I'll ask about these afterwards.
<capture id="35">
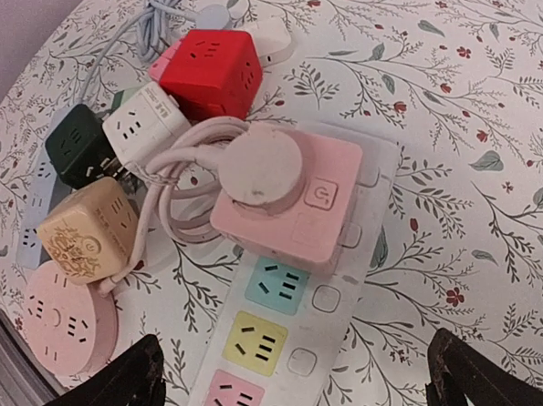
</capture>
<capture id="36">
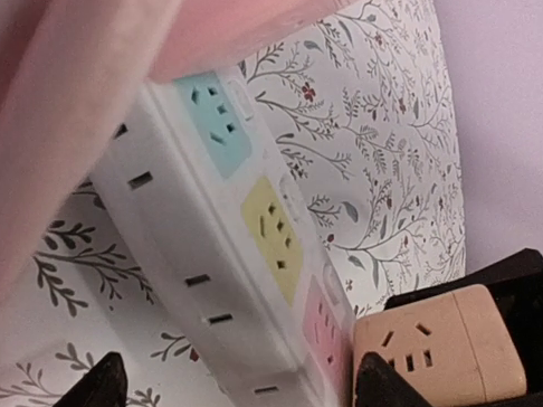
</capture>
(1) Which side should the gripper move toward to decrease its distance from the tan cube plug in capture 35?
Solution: Left.
